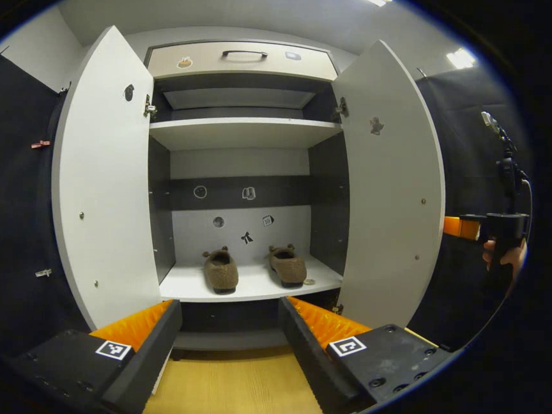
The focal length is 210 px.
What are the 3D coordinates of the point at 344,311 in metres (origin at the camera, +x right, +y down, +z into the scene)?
(0.195, 0.300, 0.449)

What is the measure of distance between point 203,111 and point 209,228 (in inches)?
18.67

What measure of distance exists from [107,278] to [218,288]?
289mm

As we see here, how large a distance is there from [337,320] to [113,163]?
1.095 feet

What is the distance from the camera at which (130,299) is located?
0.237 m

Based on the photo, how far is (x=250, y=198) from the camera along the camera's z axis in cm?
70.0

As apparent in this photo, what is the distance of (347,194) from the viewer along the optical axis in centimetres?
49.3

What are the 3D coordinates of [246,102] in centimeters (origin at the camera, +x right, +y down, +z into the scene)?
(-7.9, -40.4, 60.9)

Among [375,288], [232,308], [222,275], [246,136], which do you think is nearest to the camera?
[375,288]

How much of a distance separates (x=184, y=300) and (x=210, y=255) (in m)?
0.190

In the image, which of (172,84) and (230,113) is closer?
(172,84)

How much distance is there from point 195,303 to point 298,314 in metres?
0.675

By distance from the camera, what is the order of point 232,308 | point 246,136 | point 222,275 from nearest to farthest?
1. point 222,275
2. point 246,136
3. point 232,308

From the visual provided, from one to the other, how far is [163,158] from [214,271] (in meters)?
0.400

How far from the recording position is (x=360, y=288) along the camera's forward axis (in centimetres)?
40.7

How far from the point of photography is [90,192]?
0.164 m

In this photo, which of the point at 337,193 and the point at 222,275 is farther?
the point at 337,193

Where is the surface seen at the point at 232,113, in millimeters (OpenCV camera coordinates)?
(-135, -377, 641)

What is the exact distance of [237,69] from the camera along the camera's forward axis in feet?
1.265

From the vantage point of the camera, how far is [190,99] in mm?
528

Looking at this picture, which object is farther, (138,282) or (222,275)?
(222,275)

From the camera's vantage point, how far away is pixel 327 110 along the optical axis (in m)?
0.524

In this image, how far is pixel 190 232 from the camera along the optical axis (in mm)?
648
